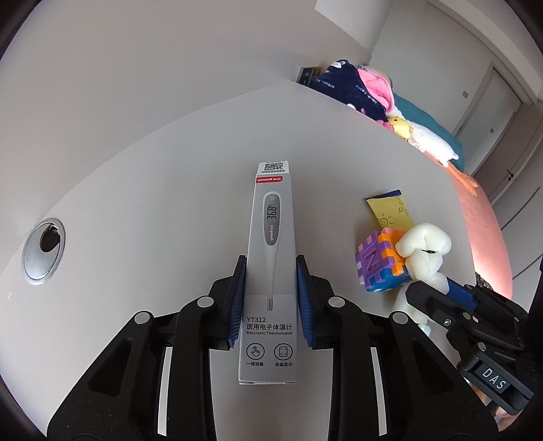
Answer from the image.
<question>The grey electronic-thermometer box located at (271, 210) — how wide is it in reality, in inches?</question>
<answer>Around 1.0 inches.</answer>
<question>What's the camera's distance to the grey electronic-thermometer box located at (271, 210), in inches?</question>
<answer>Around 5.3 inches.</answer>
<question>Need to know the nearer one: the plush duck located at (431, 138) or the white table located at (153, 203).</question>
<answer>The white table.</answer>
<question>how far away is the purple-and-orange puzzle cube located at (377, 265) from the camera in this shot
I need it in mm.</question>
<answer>Around 139 millimeters.</answer>
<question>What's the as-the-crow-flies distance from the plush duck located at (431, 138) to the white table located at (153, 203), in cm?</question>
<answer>Around 182.0 centimeters.</answer>
